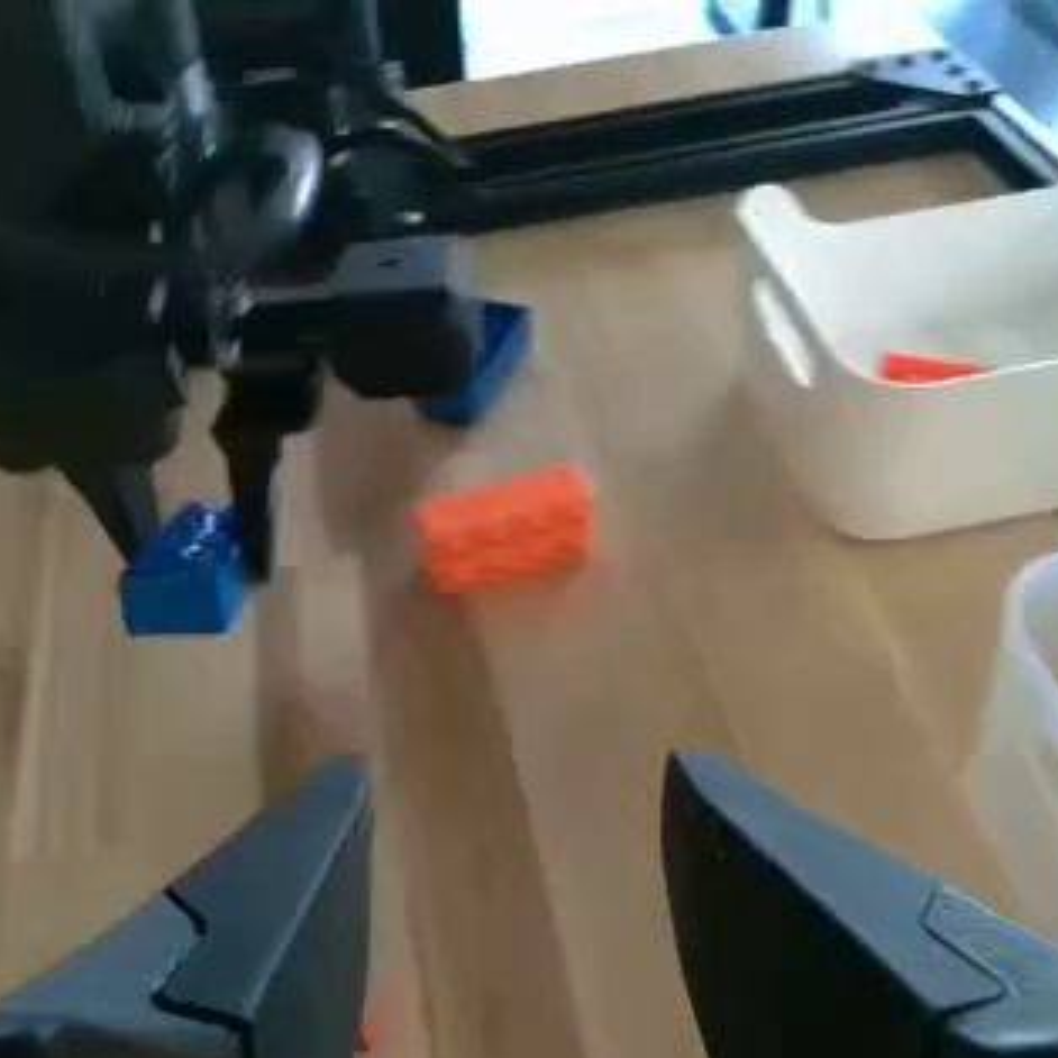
How long is the orange brick @ (507, 523) in actual size? Reply in plain English. -> End to end, the orange brick @ (507, 523) spans about 0.067m.
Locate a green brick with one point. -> There isn't a green brick in this view.
